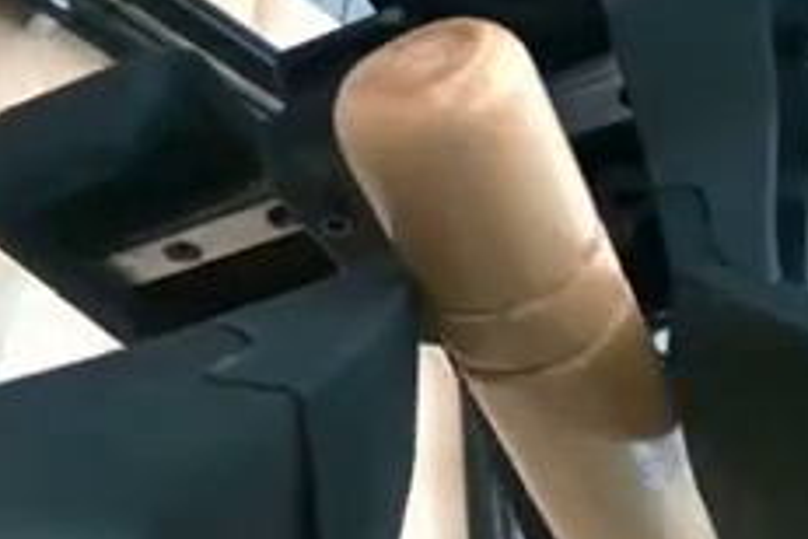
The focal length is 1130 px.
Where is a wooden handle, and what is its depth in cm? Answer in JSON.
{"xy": [452, 134], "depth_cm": 9.3}
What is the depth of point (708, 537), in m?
0.109
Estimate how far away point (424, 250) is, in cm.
9.8
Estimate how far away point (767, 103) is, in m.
0.137
